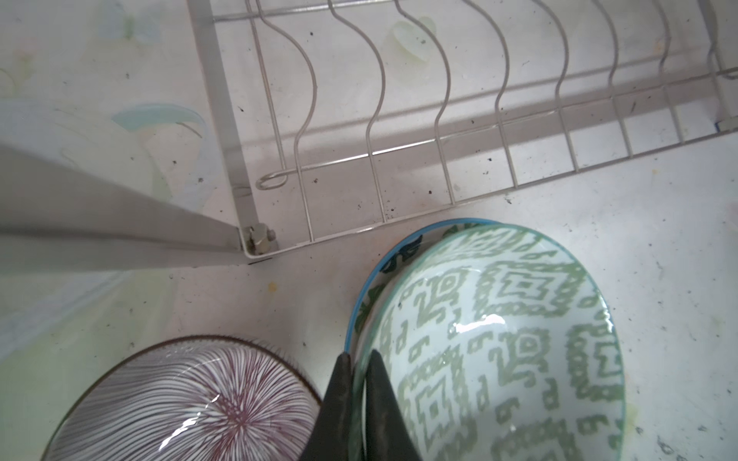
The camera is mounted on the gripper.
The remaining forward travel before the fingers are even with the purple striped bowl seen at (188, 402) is 2.2 cm.
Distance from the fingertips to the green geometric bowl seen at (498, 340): 8.1 cm.
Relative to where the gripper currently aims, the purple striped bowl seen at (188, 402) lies 8.9 cm to the left and 5.3 cm down.
